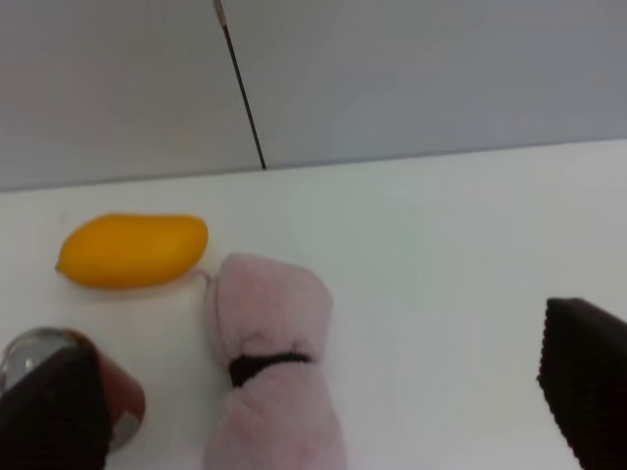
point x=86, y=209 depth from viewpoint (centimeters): 56.9
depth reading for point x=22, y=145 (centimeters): 50.9
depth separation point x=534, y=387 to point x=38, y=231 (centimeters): 10.4
